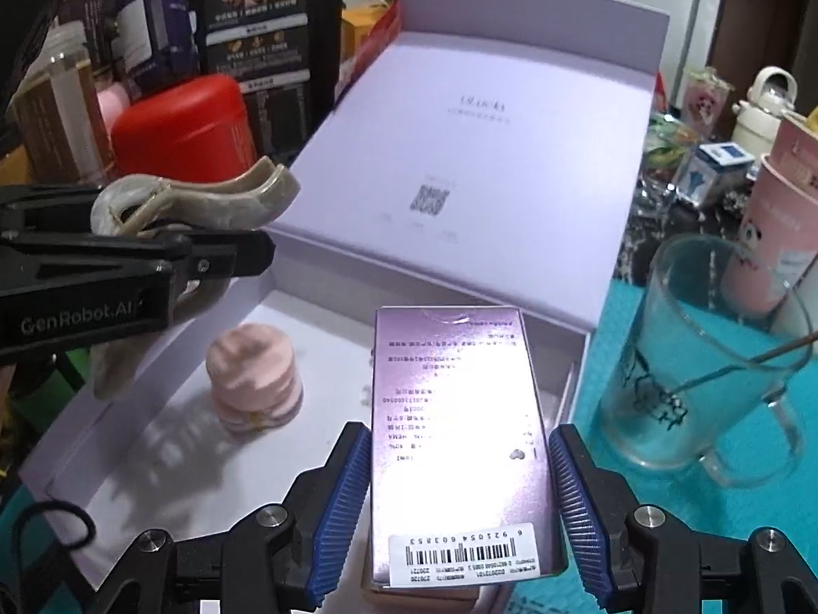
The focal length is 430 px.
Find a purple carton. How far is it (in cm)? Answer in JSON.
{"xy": [463, 443], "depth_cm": 11.3}
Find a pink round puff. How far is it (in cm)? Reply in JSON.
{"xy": [253, 377], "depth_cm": 19.6}
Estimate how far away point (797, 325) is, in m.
0.15
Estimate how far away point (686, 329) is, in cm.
14.7
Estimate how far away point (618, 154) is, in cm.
23.9
